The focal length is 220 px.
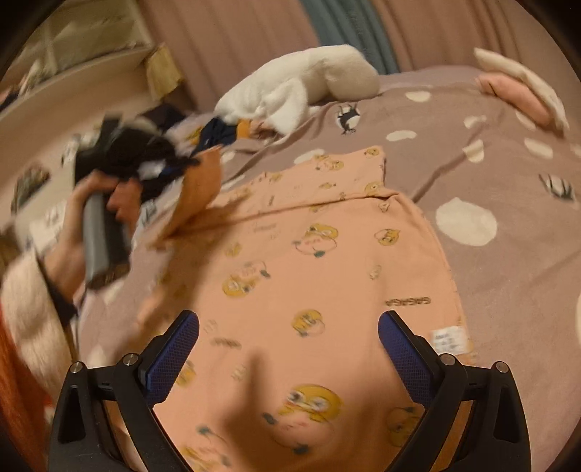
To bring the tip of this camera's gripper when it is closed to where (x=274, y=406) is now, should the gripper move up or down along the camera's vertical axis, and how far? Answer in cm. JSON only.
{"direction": "down", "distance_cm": 6.3}

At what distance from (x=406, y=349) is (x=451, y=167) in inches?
10.52

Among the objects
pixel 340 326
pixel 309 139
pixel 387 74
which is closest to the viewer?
pixel 340 326

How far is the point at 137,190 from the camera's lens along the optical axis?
169 millimetres

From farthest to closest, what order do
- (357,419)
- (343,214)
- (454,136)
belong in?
(454,136) > (343,214) > (357,419)

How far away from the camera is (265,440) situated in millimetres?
100

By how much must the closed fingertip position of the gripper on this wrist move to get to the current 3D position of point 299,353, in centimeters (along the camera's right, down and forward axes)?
(0.6, 3.5, 1.3)

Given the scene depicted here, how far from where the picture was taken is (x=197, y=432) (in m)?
0.112

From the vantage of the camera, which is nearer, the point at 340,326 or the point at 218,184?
the point at 340,326

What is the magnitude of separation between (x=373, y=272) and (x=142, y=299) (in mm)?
317

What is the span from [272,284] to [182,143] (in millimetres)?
920

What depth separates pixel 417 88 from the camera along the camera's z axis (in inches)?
16.07

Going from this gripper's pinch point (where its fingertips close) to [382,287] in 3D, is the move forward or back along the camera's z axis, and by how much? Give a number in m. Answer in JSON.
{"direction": "forward", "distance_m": 0.028}

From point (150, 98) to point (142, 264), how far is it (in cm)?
158.8

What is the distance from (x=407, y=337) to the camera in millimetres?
80

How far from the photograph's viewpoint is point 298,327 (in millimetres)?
159

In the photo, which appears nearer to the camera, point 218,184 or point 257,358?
point 257,358

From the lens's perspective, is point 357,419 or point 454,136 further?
point 454,136

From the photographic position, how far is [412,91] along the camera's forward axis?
1.309ft

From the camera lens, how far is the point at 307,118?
1.657ft

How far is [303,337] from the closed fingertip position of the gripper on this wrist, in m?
0.035

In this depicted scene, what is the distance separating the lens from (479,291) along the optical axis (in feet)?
0.381

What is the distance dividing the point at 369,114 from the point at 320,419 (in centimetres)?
57.1

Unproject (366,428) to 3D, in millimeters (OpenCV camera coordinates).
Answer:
(42, 99, 89)

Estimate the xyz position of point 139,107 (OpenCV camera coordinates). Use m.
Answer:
(-1.064, -1.003, 1.074)

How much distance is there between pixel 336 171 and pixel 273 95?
367 millimetres

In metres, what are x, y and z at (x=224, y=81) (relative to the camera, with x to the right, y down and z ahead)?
(-0.445, -1.148, 1.170)
